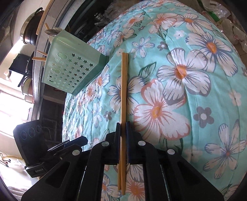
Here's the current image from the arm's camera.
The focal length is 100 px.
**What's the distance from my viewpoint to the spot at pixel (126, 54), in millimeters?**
approximately 146 millimeters

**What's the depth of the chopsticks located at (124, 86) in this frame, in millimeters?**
approximately 134 millimeters

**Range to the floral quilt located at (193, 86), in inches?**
approximately 2.7 inches

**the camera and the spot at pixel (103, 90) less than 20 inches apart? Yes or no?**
yes

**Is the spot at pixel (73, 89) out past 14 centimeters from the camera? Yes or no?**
yes

